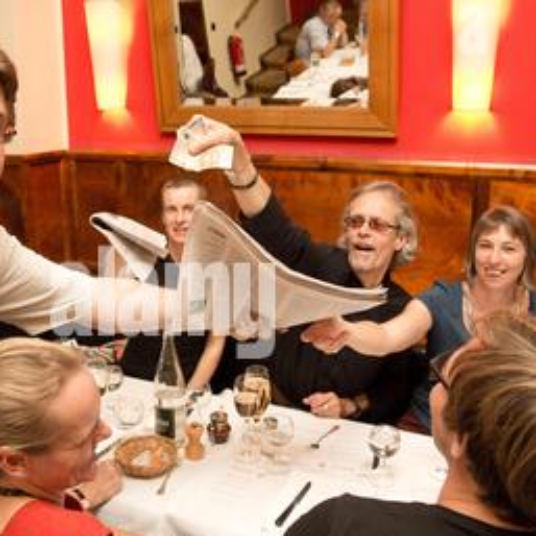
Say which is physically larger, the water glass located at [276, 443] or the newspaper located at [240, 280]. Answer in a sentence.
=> When sizing up the newspaper located at [240, 280] and the water glass located at [276, 443], the larger one is the newspaper.
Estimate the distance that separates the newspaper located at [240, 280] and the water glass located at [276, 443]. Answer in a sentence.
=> In the real scene, the newspaper located at [240, 280] and the water glass located at [276, 443] are separated by 1.1 ft, point to point.
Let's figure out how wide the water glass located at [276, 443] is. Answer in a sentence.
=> Edge to edge, the water glass located at [276, 443] spans 0.2 ft.
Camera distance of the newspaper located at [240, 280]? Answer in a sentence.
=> From the viewpoint of this photo, the newspaper located at [240, 280] is 6.7 ft away.
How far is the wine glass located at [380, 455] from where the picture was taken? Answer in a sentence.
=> The scene depth at the wine glass located at [380, 455] is 6.8 ft.
